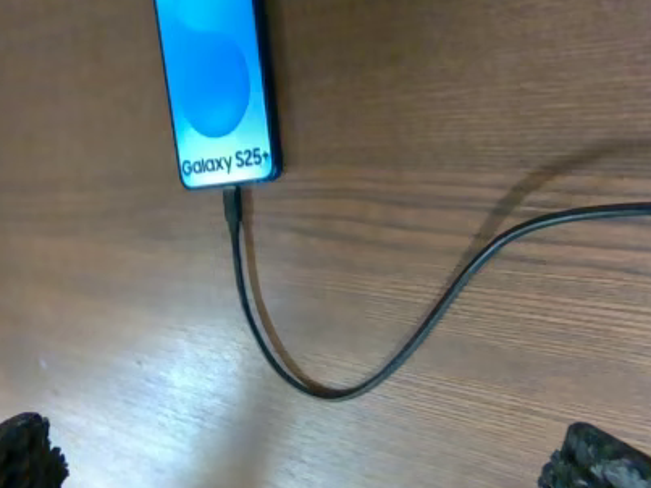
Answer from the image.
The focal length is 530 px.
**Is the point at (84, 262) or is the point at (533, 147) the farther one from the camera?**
point at (84, 262)

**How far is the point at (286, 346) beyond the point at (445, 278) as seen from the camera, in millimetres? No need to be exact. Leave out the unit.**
58

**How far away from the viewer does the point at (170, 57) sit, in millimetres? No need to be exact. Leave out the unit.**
306

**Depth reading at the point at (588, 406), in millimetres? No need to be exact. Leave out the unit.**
222

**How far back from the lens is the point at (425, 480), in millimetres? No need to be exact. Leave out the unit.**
270

